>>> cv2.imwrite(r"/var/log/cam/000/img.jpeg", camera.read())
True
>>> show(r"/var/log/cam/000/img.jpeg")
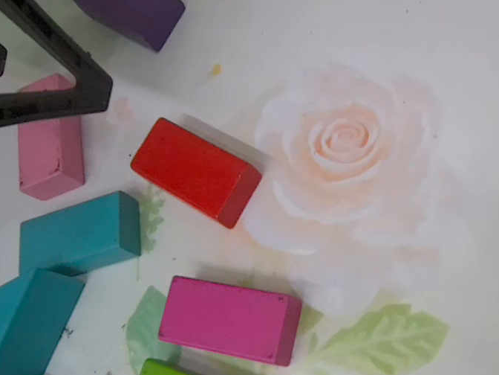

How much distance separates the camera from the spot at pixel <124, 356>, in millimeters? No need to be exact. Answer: 259
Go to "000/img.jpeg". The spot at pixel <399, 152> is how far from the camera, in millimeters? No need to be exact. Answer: 227
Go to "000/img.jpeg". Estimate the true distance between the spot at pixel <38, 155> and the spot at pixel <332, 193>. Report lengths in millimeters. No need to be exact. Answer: 162
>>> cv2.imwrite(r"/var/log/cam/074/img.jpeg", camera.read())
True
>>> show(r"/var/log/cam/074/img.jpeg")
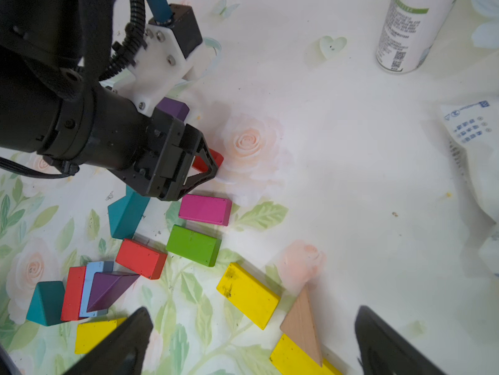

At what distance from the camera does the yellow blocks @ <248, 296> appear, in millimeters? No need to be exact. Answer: 201
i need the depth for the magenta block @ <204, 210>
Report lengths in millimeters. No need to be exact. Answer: 244
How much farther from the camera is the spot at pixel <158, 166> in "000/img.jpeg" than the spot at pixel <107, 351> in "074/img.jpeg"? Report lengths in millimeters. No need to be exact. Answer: 202
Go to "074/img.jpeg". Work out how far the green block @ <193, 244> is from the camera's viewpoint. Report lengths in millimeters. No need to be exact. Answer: 235
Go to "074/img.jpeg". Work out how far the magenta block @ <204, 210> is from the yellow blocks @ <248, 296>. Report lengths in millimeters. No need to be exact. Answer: 100
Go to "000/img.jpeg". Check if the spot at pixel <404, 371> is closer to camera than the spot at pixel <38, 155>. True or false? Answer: True
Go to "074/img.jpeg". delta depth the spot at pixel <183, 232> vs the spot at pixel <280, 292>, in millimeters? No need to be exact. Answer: 35
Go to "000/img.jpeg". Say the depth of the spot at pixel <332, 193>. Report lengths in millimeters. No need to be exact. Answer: 236
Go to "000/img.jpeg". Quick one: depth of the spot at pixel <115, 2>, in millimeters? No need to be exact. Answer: 322
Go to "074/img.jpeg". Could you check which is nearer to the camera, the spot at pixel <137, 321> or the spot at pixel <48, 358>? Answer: spot at pixel <137, 321>
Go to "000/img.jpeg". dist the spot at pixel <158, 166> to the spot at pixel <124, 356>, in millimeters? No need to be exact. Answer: 89
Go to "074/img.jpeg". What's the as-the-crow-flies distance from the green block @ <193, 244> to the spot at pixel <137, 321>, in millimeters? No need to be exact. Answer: 154
